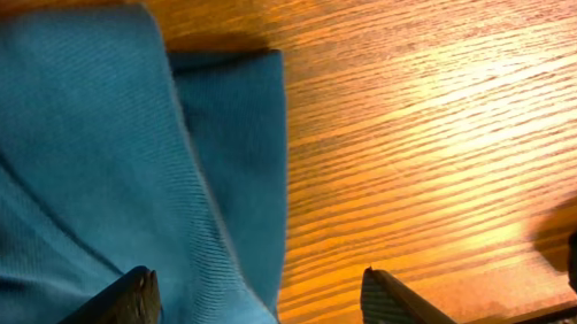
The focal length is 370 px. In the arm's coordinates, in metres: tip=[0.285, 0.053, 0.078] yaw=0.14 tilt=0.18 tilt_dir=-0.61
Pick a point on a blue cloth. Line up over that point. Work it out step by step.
Blue cloth: at (91, 145)
Going straight down, the gripper lands at: (236, 134)
Offset right in the image ≈ -0.061 m
Offset up in the image ≈ 0.000 m
Image right, in the arm's axes = (cos(yaw), sin(yaw)) = (cos(0.14), sin(0.14)) = (0.990, 0.140)
Image up, in the arm's axes = (-sin(yaw), cos(yaw)) = (-0.140, 0.990)
Move = offset right × image right + offset up × image up = -0.061 × (0.990, 0.140) + 0.000 × (-0.140, 0.990) = (-0.060, -0.009) m
New position = tip + move = (0.285, 0.053) + (-0.060, -0.009) = (0.225, 0.044) m
Length of the move = √((-0.060)² + (-0.009)²) = 0.061 m
Lined up before the move (within 0.02 m)? 0.061 ≥ 0.02, so no
